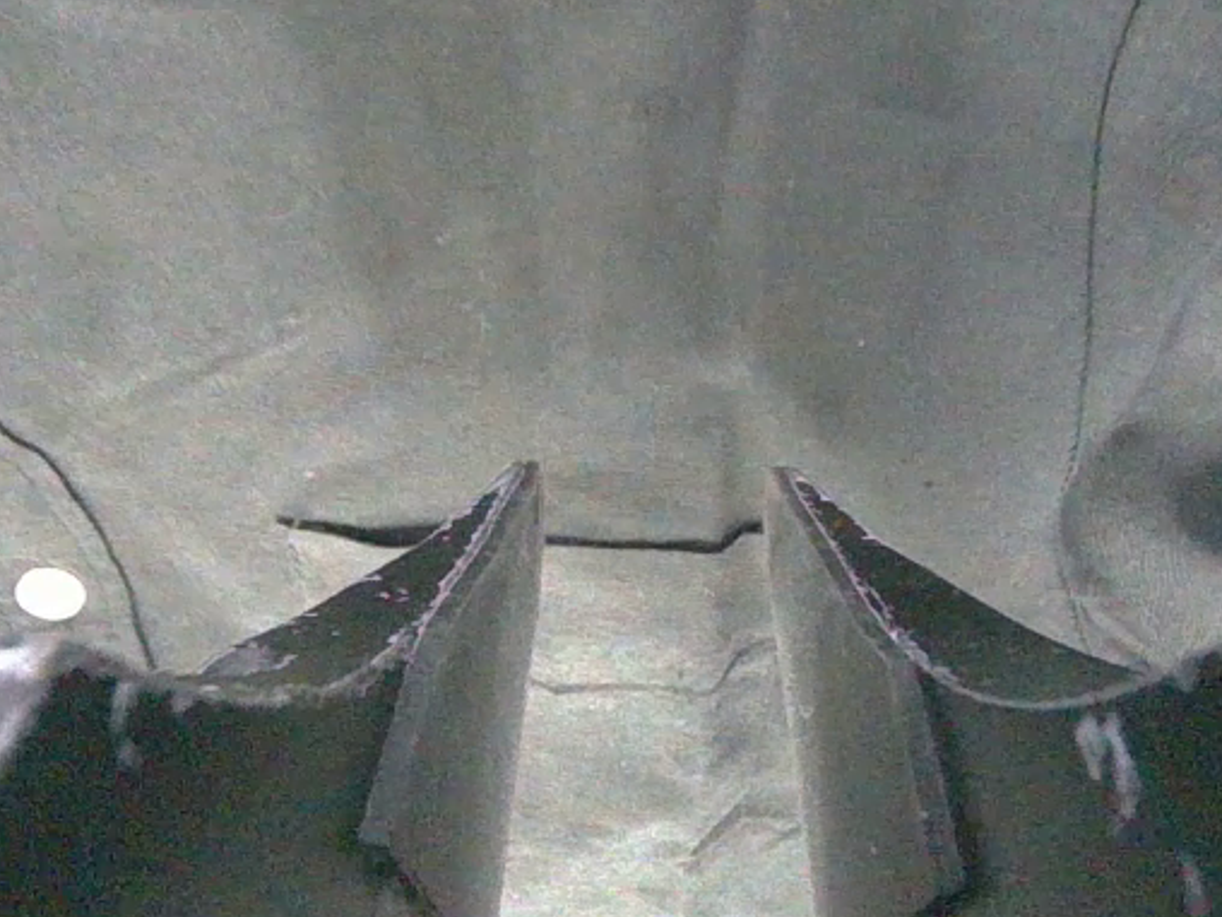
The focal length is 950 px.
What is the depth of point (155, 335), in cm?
14.6
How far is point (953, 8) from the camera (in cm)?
12.6
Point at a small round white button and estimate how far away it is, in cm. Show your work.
Position in the image: (46, 595)
Endpoints: (15, 594), (85, 594)
Size in the image = 85 − 15 = 70 px
Physical size ≈ 1.4 cm
Distance = focal length × physical size / size in the image = 950 × 1.4 / 70 = 19.0 cm
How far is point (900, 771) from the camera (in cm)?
6.8
